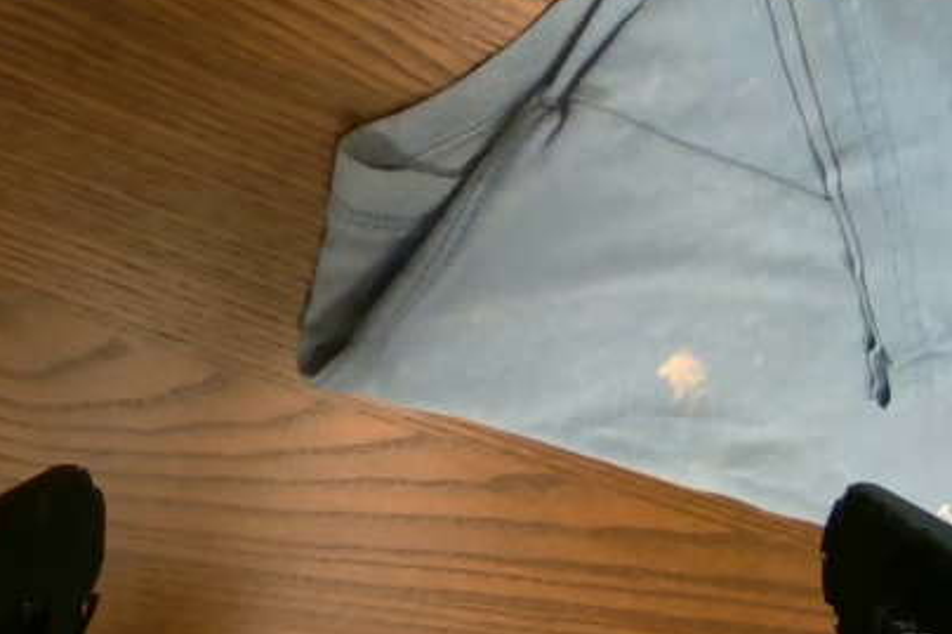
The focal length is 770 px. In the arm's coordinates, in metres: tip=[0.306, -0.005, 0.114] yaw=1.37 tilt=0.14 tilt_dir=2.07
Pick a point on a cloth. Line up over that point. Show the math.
Cloth: pixel (778, 246)
Going straight down, the gripper lands at: (419, 209)
Gap right in the image ≈ 0.104 m
Gap up in the image ≈ -0.015 m
Image right, in the arm's axes = (cos(yaw), sin(yaw)) = (cos(1.37), sin(1.37)) = (0.199, 0.980)
Image up, in the arm's axes = (-sin(yaw), cos(yaw)) = (-0.980, 0.199)
Move = gap right · image right + gap up · image up = 0.104 · (0.199, 0.980) + (-0.015) · (-0.980, 0.199) = (0.035, 0.099) m
Target = tip + move = (0.306, -0.005) + (0.035, 0.099) = (0.341, 0.094) m
Length of the move = √(0.035² + 0.099²) = 0.105 m
Lined up already (within 0.02 m)? 0.105 ≥ 0.02, so no
